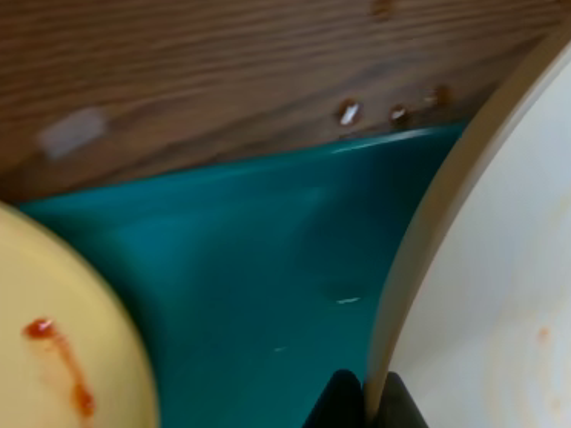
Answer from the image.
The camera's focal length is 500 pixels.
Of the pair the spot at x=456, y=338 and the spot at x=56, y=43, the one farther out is the spot at x=56, y=43.
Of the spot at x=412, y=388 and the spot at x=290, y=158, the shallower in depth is the spot at x=412, y=388.
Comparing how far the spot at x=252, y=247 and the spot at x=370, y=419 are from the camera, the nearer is the spot at x=370, y=419.
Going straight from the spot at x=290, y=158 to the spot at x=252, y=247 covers 4.2cm.
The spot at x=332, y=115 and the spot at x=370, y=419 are 16.3cm apart.
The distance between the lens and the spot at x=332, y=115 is 22.3cm.
